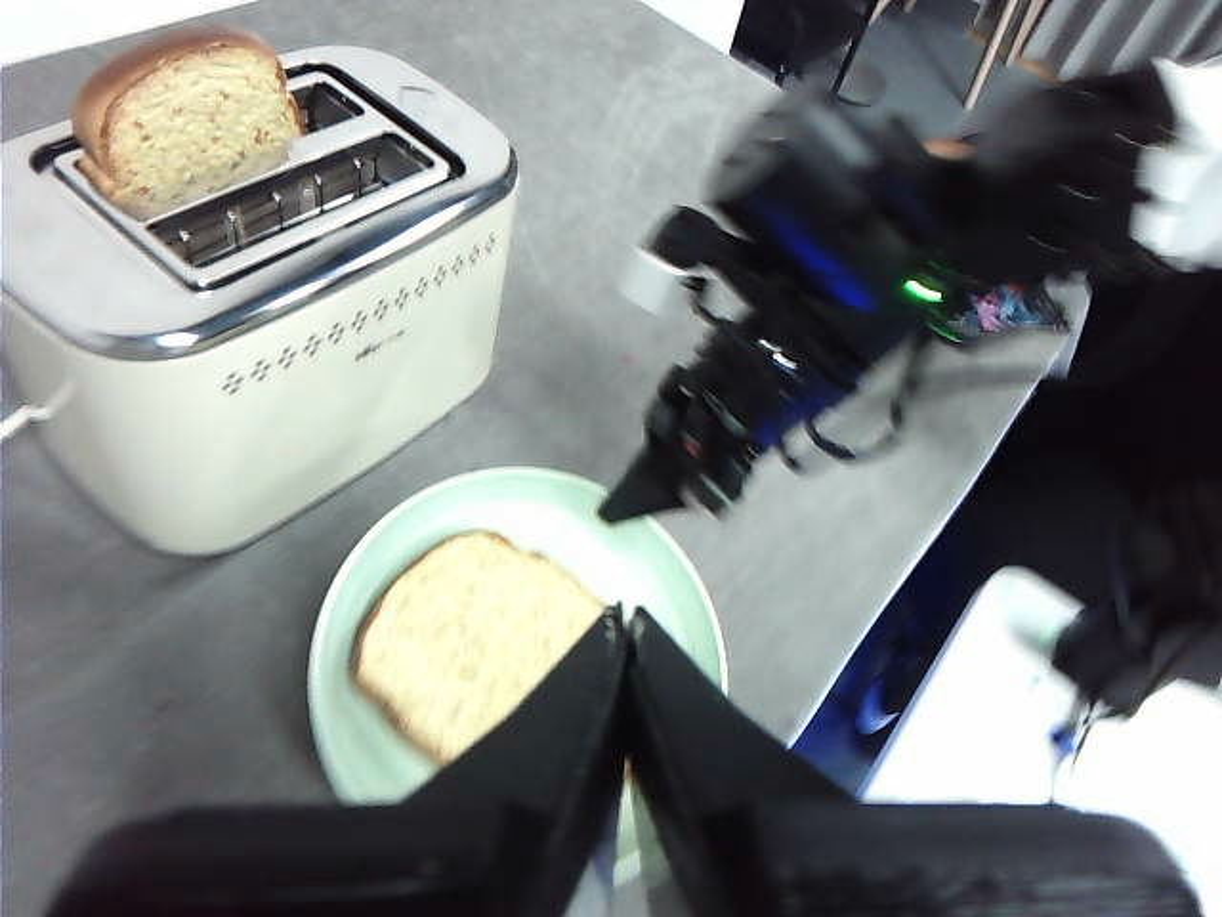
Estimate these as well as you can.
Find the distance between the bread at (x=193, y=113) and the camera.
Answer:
Roughly 15.8in from the viewpoint.
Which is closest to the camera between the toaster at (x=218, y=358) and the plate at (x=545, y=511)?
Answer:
Pretty sure it's the toaster.
